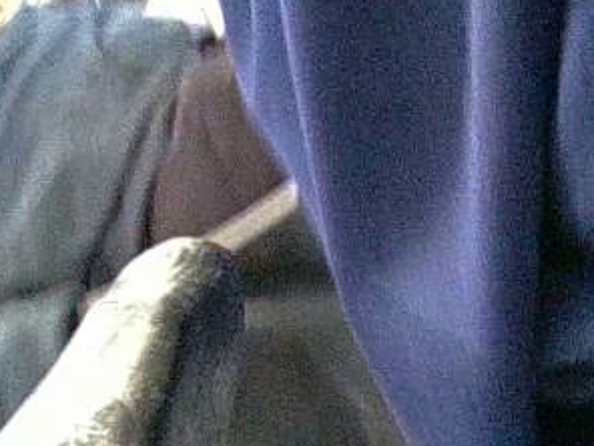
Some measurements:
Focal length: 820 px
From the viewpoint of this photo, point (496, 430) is 7.5 centimetres away.
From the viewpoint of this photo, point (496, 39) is 6.4 centimetres away.
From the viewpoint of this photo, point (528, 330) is 7.1 centimetres away.
